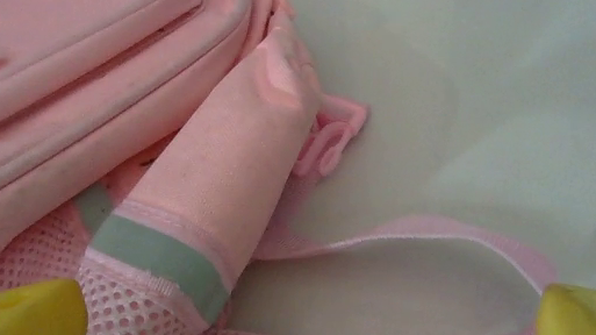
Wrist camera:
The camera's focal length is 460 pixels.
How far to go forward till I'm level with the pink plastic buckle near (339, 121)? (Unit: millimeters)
It's 108 millimeters.
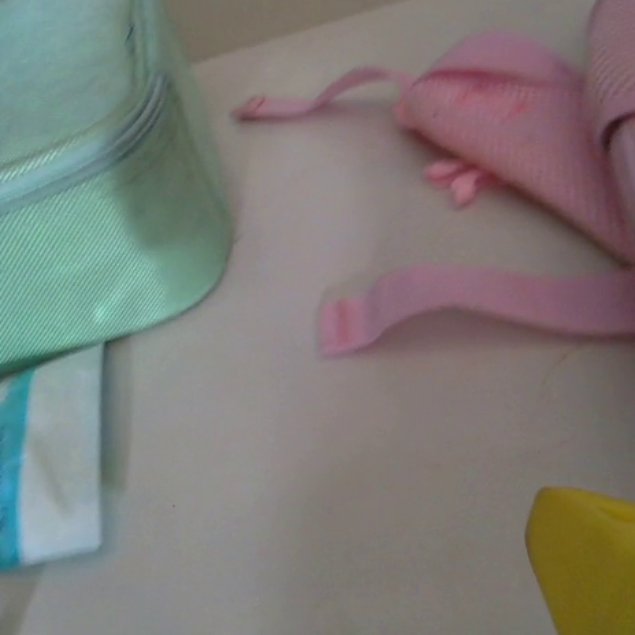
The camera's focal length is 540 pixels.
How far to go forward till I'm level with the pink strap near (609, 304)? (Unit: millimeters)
It's 97 millimeters.
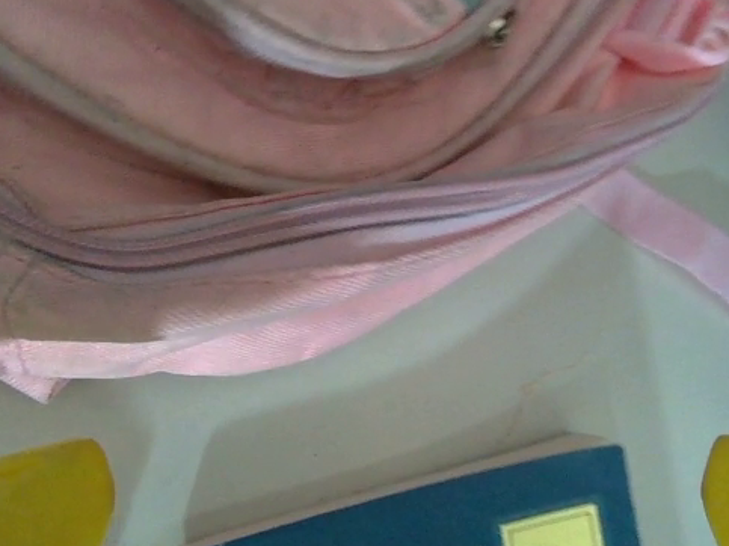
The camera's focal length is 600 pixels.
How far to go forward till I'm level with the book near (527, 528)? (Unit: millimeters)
It's 52 millimeters.
